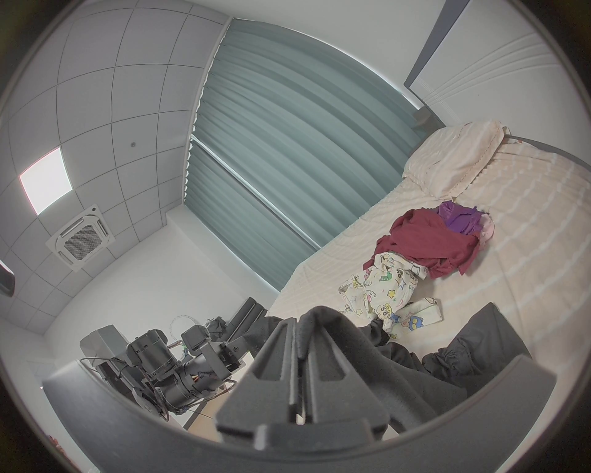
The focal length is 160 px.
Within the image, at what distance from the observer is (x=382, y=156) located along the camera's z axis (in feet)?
4.064

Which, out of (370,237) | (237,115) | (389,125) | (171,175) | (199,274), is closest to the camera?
(370,237)

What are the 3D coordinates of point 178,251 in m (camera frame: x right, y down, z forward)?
(-2.348, 0.292, 2.770)

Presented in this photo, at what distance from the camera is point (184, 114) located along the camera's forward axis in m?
1.569

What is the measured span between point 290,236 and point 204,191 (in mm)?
1728

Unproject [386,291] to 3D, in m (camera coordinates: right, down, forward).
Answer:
(0.235, 0.141, 0.367)

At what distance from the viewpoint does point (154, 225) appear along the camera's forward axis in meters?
2.586

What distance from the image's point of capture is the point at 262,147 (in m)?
1.654

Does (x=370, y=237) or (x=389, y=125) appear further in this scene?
(x=389, y=125)

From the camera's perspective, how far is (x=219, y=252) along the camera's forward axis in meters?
2.928

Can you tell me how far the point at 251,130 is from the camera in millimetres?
1576

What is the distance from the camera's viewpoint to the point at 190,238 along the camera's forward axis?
2751 mm

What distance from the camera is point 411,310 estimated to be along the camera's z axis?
303mm

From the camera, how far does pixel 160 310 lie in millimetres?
2105

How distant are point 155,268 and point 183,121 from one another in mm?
2591

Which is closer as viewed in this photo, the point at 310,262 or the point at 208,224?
the point at 310,262

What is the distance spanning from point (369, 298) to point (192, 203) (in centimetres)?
350.1

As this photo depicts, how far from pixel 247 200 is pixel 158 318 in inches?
100.86

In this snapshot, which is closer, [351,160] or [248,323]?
[351,160]

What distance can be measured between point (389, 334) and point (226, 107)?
242.8 cm

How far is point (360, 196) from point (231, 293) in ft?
9.166

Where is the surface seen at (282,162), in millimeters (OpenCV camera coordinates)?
(-145, -824, 1666)

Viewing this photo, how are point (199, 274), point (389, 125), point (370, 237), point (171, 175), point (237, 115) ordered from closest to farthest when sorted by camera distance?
point (370, 237) → point (389, 125) → point (237, 115) → point (171, 175) → point (199, 274)
